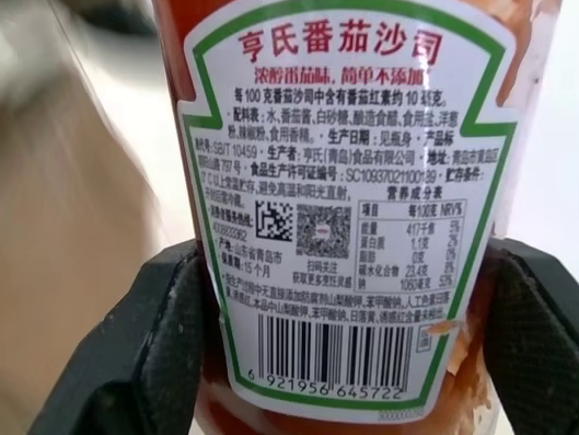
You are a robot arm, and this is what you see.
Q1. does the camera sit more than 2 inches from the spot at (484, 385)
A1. yes

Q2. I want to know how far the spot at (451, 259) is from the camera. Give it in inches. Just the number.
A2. 2.6

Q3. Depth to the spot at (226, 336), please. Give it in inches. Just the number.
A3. 3.1

